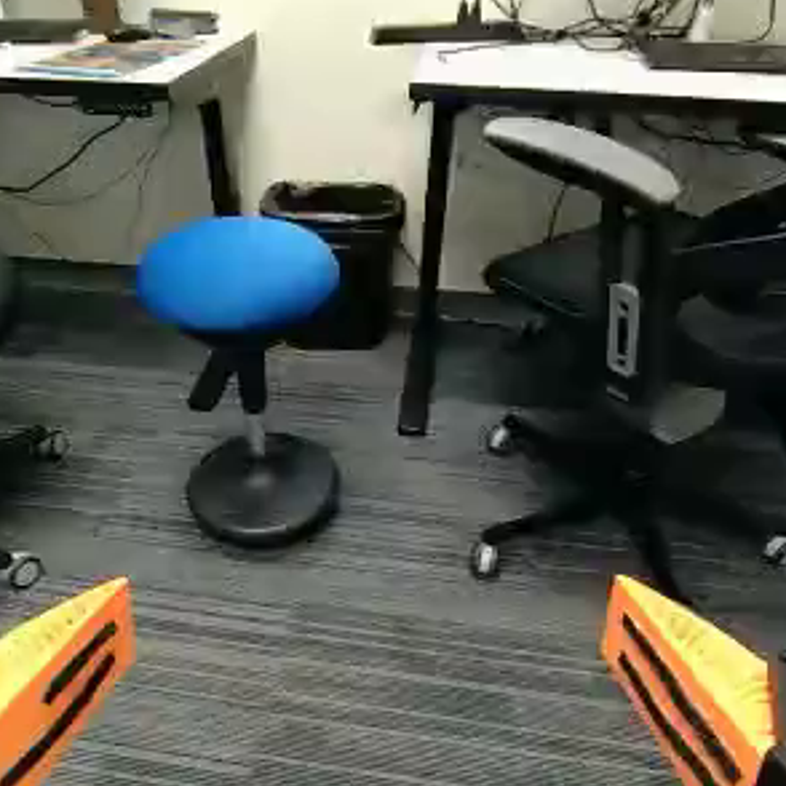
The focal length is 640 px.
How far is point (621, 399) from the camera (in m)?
0.927
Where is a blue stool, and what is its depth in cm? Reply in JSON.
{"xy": [236, 279], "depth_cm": 93.3}
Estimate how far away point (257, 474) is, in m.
1.342
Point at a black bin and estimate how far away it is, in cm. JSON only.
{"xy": [356, 217], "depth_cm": 162.5}
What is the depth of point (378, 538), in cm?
132.6
